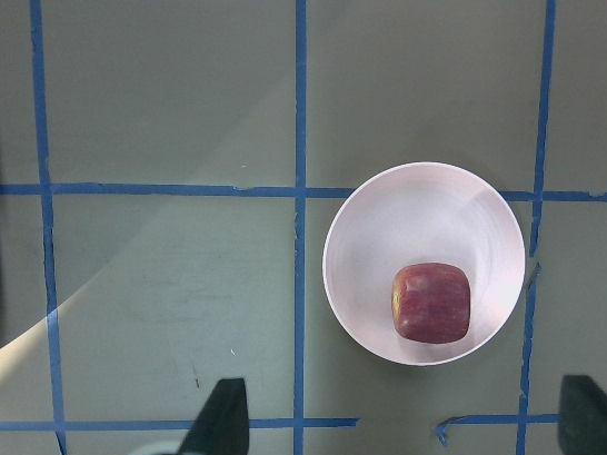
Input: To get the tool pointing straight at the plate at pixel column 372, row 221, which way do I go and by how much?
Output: Left 12mm; up 8mm.
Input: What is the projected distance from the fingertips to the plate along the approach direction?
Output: 355mm.
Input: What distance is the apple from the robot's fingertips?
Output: 292mm.
